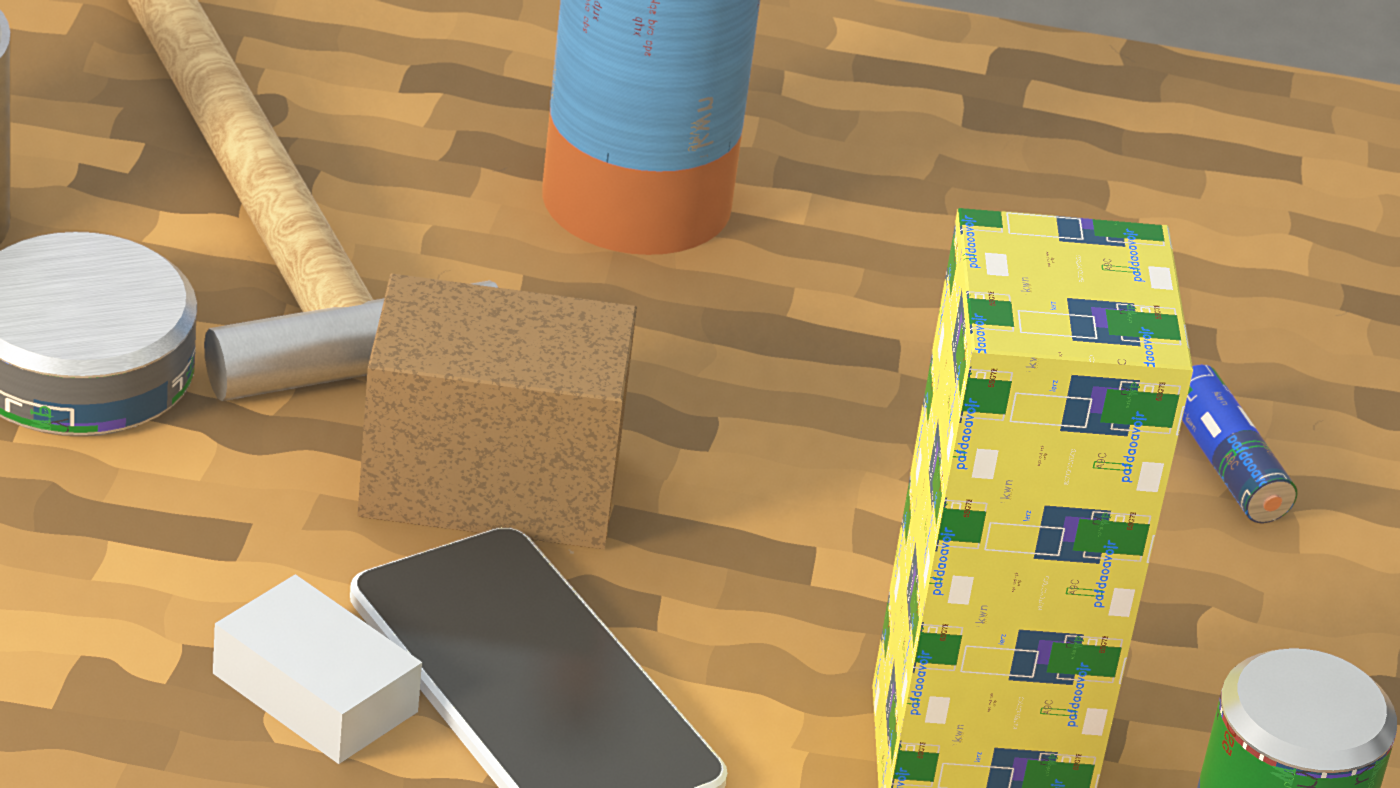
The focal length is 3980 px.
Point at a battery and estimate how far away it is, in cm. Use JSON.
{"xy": [1236, 448], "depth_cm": 146.9}
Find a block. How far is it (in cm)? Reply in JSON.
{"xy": [317, 668], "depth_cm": 131.7}
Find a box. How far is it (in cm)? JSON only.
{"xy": [1030, 502], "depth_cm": 122.6}
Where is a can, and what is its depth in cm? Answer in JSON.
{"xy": [92, 334], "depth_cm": 142.5}
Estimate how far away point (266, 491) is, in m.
1.421
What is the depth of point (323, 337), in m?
1.456
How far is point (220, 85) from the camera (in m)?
1.574
